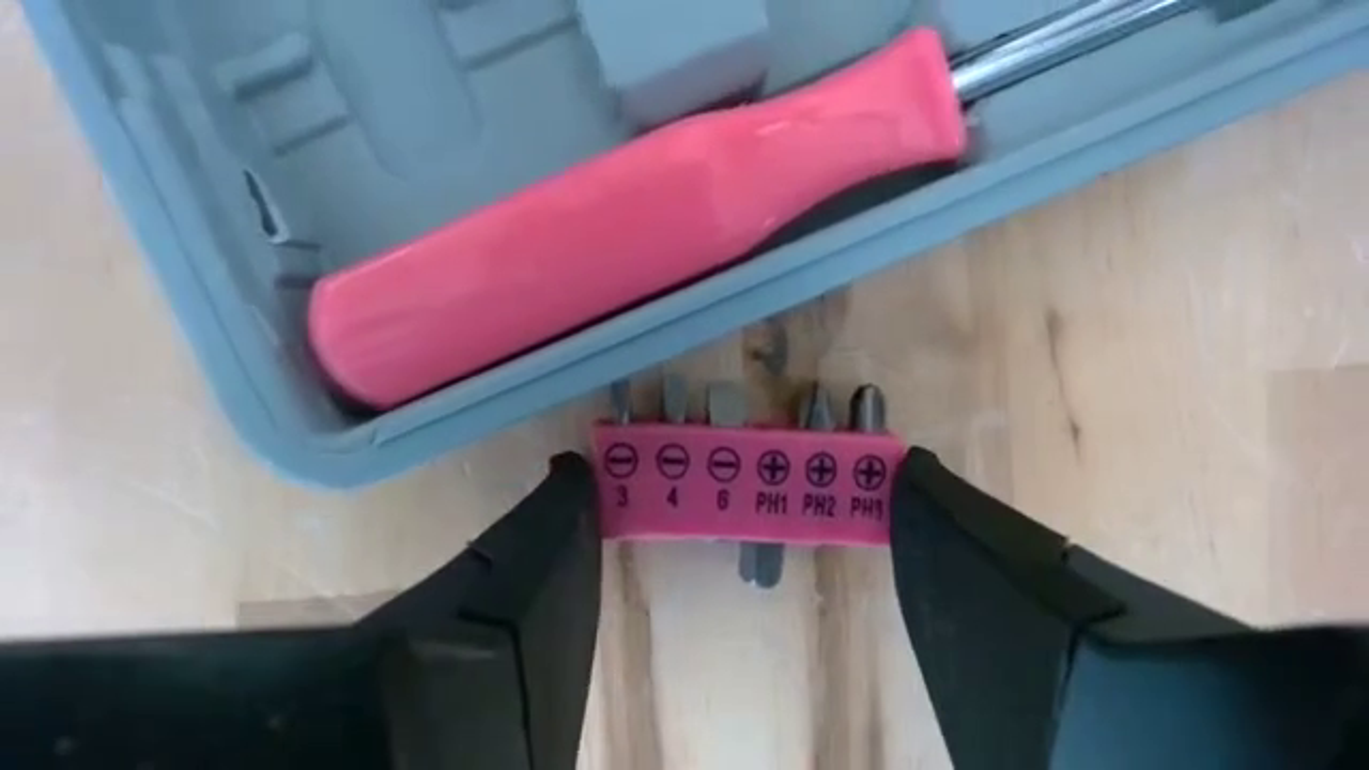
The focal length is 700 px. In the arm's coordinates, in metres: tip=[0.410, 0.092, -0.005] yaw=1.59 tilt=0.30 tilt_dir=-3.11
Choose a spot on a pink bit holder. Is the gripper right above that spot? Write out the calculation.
Pink bit holder: pixel (700, 482)
Going straight down, the gripper lands at: (751, 505)
Offset right in the image: about -0.008 m
Offset up in the image: about 0.004 m
Image right, in the arm's axes = (cos(yaw), sin(yaw)) = (cos(1.59), sin(1.59)) = (-0.019, 1.000)
Image up, in the arm's axes = (-sin(yaw), cos(yaw)) = (-1.000, -0.019)
Move = offset right * image right + offset up * image up = -0.008 * (-0.019, 1.000) + 0.004 * (-1.000, -0.019) = (-0.004, -0.008) m
New position = tip + move = (0.410, 0.092) + (-0.004, -0.008) = (0.406, 0.084) m
Length of the move = sqrt((-0.004)^2 + (-0.008)^2) = 0.009 m
Lined up (within 0.02 m)? 0.009 < 0.02, so yes
